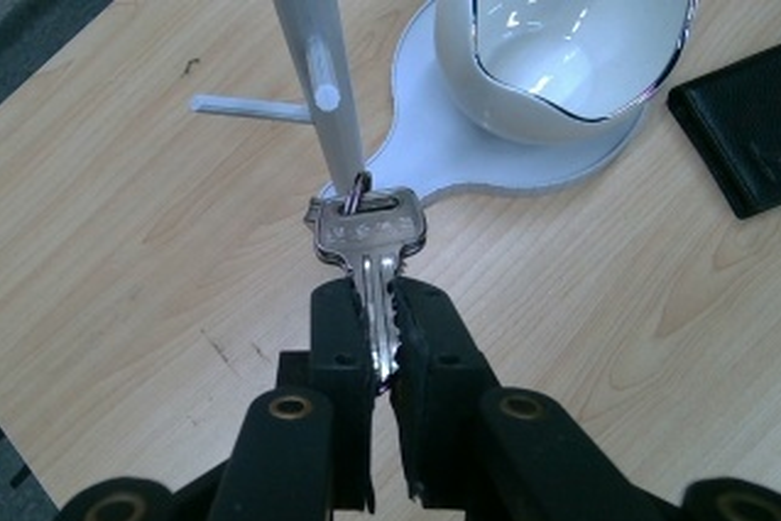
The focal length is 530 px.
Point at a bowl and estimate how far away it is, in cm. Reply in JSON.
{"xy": [556, 67], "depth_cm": 34.8}
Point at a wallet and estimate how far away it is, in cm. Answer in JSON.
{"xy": [755, 111], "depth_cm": 32.3}
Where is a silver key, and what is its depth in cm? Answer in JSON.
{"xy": [366, 240], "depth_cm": 13.0}
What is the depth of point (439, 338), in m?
0.087
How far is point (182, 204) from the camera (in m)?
0.383
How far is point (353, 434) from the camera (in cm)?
8.2
